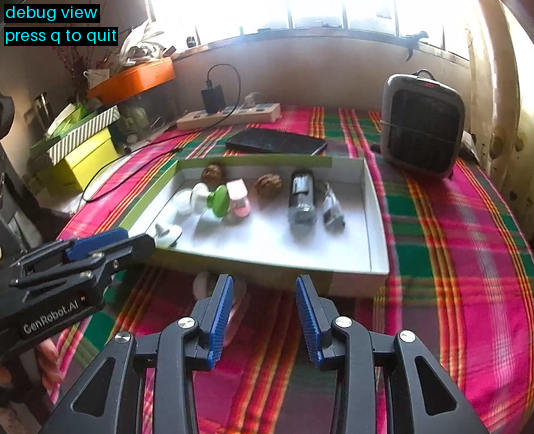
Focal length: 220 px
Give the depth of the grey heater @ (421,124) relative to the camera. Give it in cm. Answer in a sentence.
I'd say 20 cm.

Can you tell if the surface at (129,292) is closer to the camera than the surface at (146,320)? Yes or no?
no

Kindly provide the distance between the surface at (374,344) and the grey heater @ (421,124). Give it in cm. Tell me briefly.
Roughly 26 cm.

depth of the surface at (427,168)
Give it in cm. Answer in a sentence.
The camera is 23 cm from the surface at (427,168).

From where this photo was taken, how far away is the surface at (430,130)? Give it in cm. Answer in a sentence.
The surface at (430,130) sits about 20 cm away.

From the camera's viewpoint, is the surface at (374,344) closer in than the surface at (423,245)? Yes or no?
yes

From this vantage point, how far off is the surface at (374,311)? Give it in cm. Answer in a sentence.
I'd estimate 14 cm.

